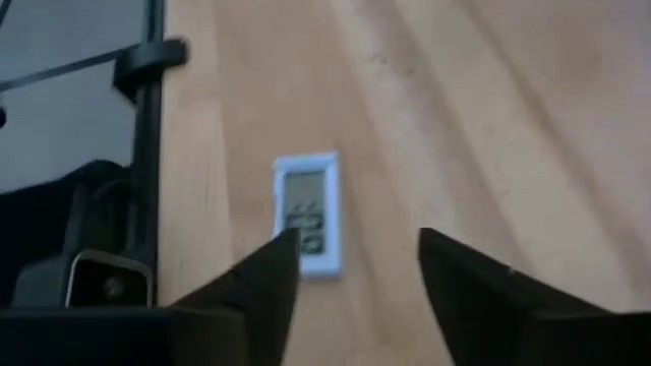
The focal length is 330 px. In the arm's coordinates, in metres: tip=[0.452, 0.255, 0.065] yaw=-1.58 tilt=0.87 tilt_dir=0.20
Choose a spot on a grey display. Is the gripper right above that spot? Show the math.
Grey display: at (307, 215)
Going straight down, the gripper lands at: (377, 278)
Offset right in the image ≈ -0.032 m
Offset up in the image ≈ 0.032 m
Image right, in the arm's axes = (cos(yaw), sin(yaw)) = (cos(-1.58), sin(-1.58)) = (-0.009, -1.000)
Image up, in the arm's axes = (-sin(yaw), cos(yaw)) = (1.000, -0.009)
Move = offset right × image right + offset up × image up = -0.032 × (-0.009, -1.000) + 0.032 × (1.000, -0.009) = (0.032, 0.032) m
Target = tip + move = (0.452, 0.255) + (0.032, 0.032) = (0.484, 0.287) m
Length of the move = √(0.032² + 0.032²) = 0.045 m
Lined up (within 0.02 m)? 0.045 ≥ 0.02, so no
